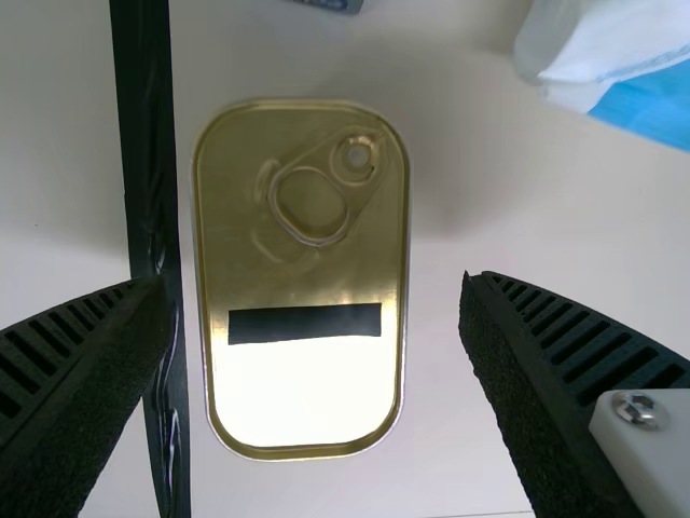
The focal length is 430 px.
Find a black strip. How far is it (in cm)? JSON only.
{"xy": [140, 22], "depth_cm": 13.5}
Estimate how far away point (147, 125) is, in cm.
14.3
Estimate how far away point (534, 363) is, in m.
0.078
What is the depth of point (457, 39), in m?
0.149
